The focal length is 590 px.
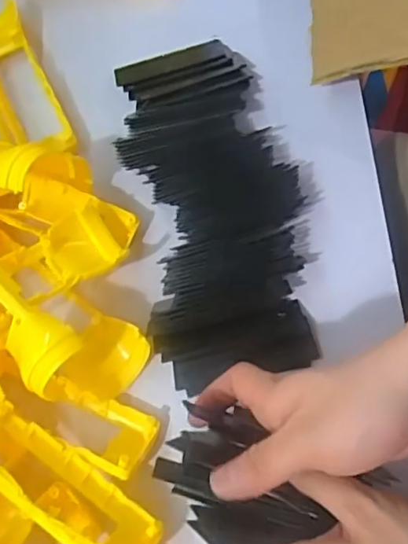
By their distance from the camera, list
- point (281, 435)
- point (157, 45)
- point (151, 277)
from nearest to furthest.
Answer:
1. point (281, 435)
2. point (151, 277)
3. point (157, 45)

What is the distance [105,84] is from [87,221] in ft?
0.437

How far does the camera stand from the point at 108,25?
1.645 feet

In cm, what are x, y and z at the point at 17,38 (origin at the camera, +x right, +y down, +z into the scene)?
(-15.3, -19.6, 50.2)

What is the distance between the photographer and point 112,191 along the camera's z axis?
46.6 centimetres

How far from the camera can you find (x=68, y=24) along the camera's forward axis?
51.7cm

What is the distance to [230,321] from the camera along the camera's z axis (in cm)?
39.7

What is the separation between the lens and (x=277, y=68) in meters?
0.472

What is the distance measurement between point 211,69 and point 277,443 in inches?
12.19

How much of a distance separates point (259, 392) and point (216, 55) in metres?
0.290

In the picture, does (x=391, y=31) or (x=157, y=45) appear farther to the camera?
(x=157, y=45)

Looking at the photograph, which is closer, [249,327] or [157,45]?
[249,327]

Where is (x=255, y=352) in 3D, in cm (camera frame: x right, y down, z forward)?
(3.6, 5.4, 40.3)

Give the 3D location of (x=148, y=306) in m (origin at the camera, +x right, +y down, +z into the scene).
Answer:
(-0.038, 0.024, 0.425)

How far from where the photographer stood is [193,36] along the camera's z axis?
1.609 ft

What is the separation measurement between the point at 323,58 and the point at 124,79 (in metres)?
0.163

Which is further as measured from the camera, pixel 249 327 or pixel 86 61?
pixel 86 61

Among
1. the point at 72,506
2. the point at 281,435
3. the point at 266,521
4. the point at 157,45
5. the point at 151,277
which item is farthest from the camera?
the point at 157,45

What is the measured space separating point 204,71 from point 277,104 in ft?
0.210

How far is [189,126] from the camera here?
43.5 cm

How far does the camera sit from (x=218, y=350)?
0.403 meters

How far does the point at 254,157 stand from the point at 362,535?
257 millimetres

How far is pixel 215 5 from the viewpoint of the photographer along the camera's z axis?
19.59 inches
